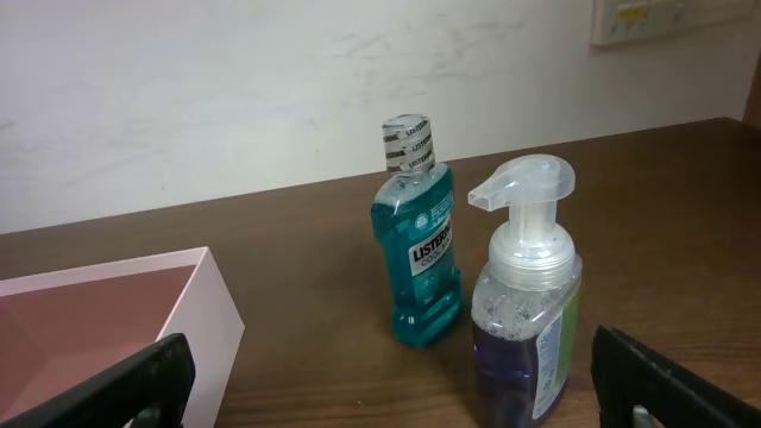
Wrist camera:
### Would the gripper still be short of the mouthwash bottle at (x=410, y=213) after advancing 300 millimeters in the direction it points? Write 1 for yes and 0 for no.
0

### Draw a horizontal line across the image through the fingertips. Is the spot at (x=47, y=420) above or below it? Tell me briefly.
The spot at (x=47, y=420) appears below the fingertips in the image.

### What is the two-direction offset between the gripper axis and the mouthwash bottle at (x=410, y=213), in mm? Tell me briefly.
Move 21 millimeters right and 34 millimeters down.

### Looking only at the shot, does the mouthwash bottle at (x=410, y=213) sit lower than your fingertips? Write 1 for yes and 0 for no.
0.

